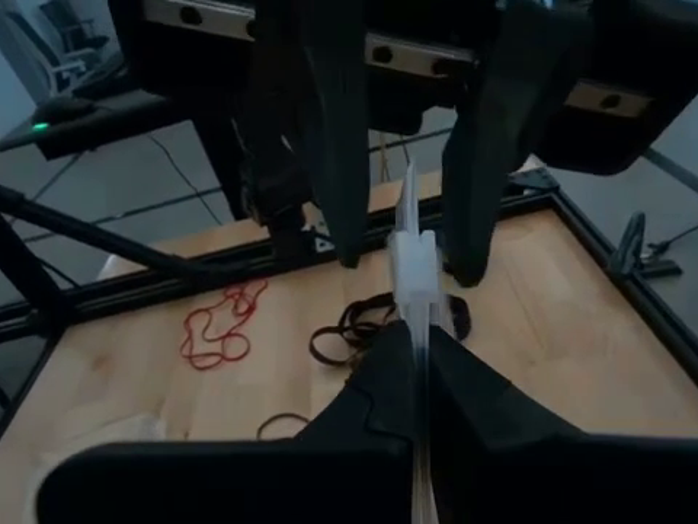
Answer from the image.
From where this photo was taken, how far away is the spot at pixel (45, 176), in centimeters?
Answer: 347.7 centimeters.
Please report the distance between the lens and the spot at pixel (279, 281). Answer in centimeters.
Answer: 66.5 centimeters.
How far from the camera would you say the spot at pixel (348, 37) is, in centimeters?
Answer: 12.6 centimeters.
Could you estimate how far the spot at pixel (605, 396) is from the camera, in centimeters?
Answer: 40.7 centimeters.
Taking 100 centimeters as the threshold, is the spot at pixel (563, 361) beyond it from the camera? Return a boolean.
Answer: False
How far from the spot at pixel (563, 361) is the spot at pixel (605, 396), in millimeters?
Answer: 50 millimeters.
